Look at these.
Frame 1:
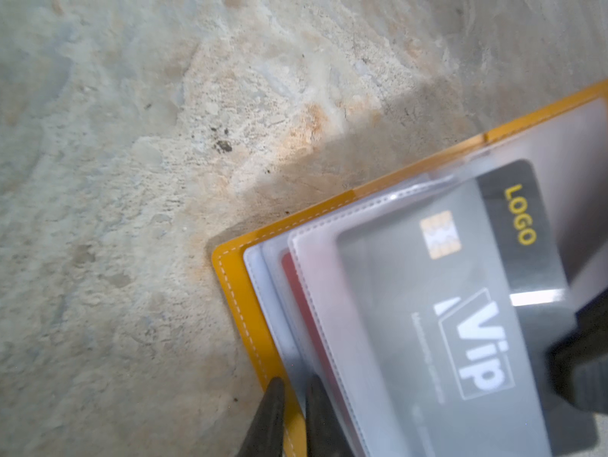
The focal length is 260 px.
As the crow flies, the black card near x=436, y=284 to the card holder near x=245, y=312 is 0.07 metres.
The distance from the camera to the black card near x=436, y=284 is 0.08 metres.
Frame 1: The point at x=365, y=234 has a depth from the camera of 0.08 metres.
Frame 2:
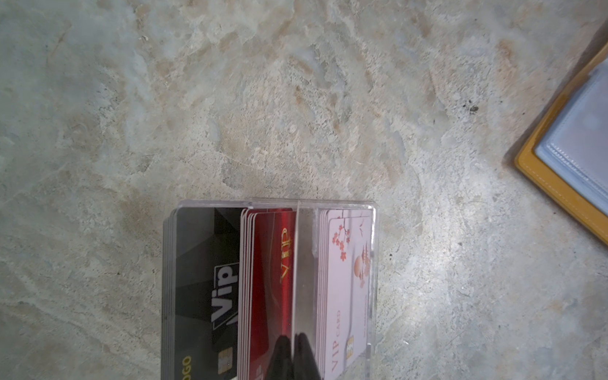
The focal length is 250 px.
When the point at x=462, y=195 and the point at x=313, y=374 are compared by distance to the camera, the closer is the point at x=313, y=374.
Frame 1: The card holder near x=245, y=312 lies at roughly 0.09 metres from the camera.
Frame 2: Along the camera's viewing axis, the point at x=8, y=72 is 0.17 metres out.
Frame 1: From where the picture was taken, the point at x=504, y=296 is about 0.08 metres away.
